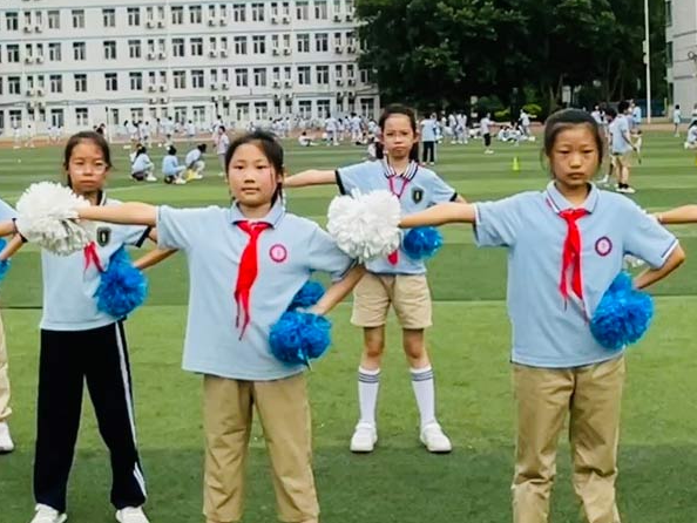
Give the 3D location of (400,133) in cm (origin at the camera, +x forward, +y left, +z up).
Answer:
(634, -28, 68)

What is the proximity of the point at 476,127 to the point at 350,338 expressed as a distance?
207 ft

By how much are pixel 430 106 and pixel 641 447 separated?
71871mm

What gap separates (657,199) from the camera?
74.4 ft

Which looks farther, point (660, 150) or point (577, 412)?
point (660, 150)

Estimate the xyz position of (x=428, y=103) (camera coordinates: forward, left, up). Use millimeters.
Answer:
(77558, -5213, 10237)

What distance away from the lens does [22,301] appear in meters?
12.2

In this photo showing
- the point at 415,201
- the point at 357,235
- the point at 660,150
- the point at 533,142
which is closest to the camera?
the point at 357,235

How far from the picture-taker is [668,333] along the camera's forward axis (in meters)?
9.75

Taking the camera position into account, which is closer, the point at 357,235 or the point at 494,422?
the point at 357,235

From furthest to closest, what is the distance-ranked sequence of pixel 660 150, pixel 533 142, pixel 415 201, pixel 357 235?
1. pixel 533 142
2. pixel 660 150
3. pixel 415 201
4. pixel 357 235

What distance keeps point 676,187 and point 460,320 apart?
16440 millimetres

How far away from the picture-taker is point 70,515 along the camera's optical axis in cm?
568

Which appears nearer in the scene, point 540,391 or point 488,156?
point 540,391

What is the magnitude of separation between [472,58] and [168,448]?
7041 centimetres

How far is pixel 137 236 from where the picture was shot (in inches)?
211

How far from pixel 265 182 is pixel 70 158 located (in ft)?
4.30

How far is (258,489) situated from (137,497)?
0.75m

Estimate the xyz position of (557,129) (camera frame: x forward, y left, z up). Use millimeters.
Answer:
(4394, -770, 485)

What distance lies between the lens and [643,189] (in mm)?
25405

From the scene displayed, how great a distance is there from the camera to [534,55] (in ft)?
251

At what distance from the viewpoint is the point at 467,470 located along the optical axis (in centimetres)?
624

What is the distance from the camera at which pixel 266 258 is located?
443cm
